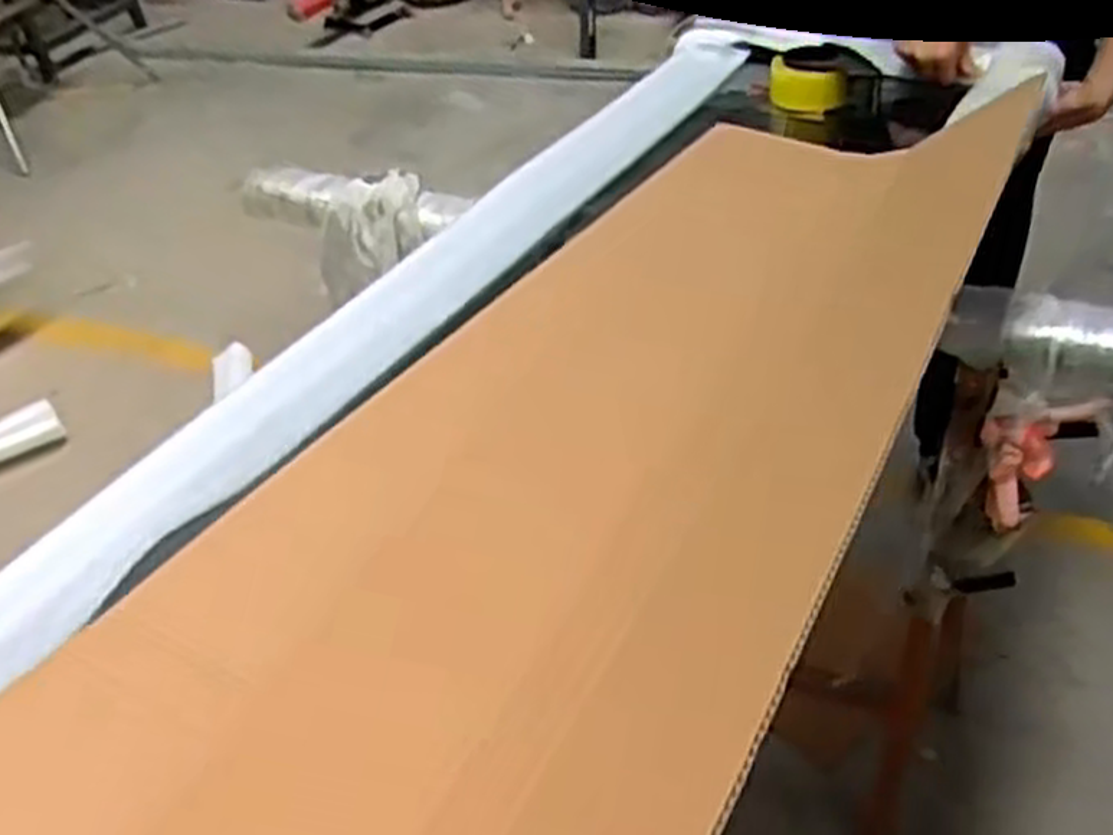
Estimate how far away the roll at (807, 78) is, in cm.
149.5
